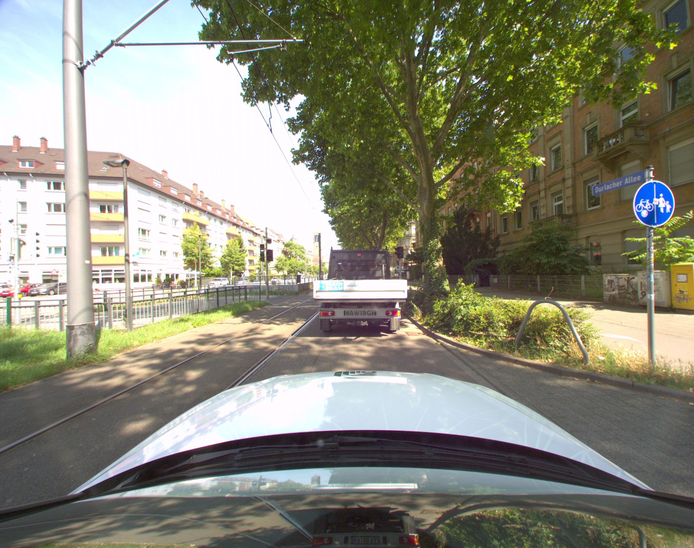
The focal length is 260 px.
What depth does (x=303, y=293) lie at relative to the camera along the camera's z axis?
20.8 metres

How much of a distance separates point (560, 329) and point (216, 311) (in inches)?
421

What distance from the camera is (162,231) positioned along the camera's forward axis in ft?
139

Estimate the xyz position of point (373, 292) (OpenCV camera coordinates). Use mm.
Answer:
(483, 439, 5842)

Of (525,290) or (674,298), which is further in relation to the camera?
(525,290)

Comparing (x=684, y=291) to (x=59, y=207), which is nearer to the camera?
(x=684, y=291)

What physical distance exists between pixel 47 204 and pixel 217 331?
4669cm

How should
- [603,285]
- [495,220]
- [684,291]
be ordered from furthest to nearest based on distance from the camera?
[495,220]
[603,285]
[684,291]

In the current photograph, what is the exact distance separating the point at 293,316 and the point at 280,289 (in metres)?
11.9

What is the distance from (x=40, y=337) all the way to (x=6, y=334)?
135 cm

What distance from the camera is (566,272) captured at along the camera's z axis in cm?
1420

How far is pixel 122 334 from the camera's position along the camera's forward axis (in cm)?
622

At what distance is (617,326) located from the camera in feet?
20.7

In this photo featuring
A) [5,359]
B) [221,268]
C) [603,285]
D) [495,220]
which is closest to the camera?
[5,359]

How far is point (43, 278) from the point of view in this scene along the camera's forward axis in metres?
34.1

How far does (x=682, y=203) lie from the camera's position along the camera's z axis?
39.4 feet

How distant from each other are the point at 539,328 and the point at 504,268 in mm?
13570

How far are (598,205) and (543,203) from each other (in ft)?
14.1

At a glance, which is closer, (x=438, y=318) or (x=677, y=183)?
(x=438, y=318)

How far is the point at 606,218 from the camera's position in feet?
51.7

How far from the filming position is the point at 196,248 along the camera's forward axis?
3594cm

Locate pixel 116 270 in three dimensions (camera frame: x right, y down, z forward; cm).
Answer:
(-3224, -29, 3557)

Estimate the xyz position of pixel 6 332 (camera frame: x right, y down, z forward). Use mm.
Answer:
(-8401, 1448, 6314)
